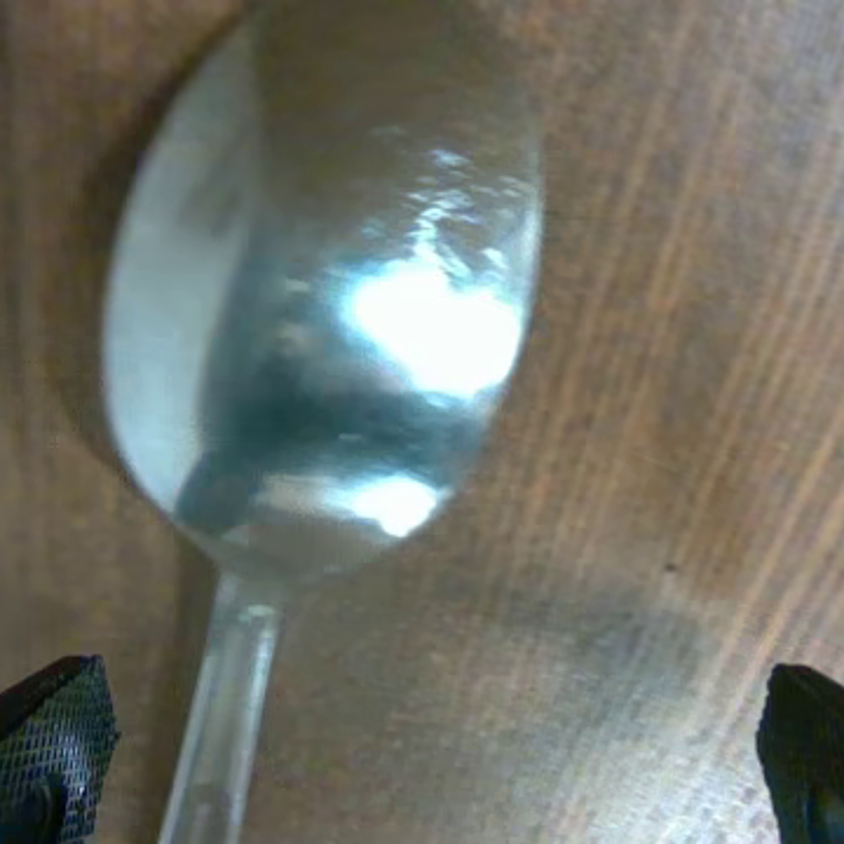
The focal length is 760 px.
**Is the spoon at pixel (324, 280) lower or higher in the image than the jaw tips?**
In the image, the spoon at pixel (324, 280) appears higher than the jaw tips.

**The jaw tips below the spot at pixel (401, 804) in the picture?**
No.

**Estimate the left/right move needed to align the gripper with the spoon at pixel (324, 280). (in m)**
Should be 0.010 metres to the left.

